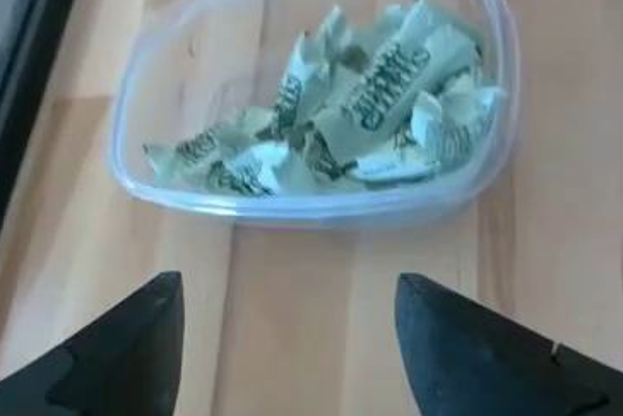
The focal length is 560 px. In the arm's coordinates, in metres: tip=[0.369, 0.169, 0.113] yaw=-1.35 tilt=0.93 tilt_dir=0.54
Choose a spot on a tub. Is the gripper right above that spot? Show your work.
Tub: pixel (314, 202)
Spot straight below the gripper: (386, 389)
Gap right in the picture ≈ -0.007 m
Gap up in the picture ≈ 0.049 m
Picture right, in the arm's axes = (cos(yaw), sin(yaw)) = (cos(-1.35), sin(-1.35)) = (0.219, -0.976)
Picture up, in the arm's axes = (-sin(yaw), cos(yaw)) = (0.976, 0.219)
Move = gap right × picture right + gap up × picture up = -0.007 × (0.219, -0.976) + 0.049 × (0.976, 0.219) = (0.046, 0.018) m
New position = tip + move = (0.369, 0.169) + (0.046, 0.018) = (0.415, 0.187) m
Length of the move = √(0.046² + 0.018²) = 0.049 m
Lined up (within 0.02 m)? 0.049 ≥ 0.02, so no
